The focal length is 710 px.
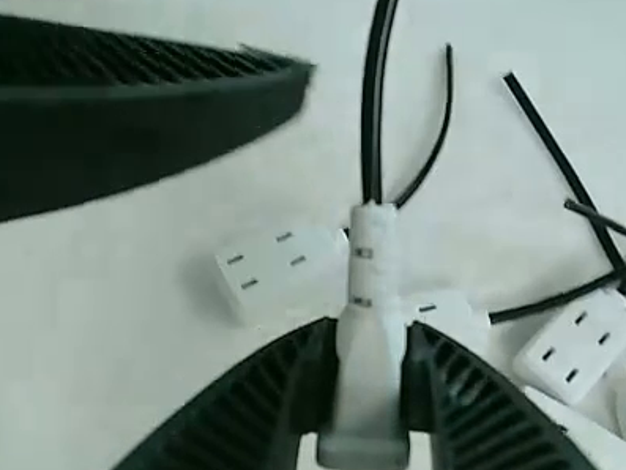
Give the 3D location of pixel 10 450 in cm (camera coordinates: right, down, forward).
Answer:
(-11.1, 8.0, 27.9)

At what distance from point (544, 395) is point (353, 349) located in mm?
168

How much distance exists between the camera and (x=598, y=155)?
335 mm

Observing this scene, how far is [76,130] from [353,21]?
28.5 centimetres

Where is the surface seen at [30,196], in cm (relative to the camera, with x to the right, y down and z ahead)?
(-4.2, -0.6, 11.3)

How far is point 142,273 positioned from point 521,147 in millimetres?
183

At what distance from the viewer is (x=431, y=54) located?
0.36 metres

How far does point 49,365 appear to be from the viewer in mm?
293

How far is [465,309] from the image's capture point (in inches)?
11.01

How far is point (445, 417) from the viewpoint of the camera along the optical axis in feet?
0.34

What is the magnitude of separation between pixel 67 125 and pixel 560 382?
21.6 centimetres

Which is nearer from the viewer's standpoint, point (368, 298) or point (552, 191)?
point (368, 298)

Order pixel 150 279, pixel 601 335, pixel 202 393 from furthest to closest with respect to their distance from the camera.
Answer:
pixel 150 279, pixel 601 335, pixel 202 393

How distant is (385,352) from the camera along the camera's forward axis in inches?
4.89

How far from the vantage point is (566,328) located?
27.5cm

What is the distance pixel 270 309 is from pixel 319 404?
0.16m

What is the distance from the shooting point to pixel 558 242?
1.032 ft

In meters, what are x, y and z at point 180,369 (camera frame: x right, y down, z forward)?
(-0.052, 0.054, 0.292)

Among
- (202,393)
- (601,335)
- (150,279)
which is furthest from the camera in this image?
(150,279)

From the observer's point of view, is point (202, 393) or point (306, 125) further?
point (306, 125)

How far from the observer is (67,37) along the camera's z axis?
4.88 inches

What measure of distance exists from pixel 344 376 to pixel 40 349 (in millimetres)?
207

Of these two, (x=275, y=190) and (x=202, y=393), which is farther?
(x=275, y=190)
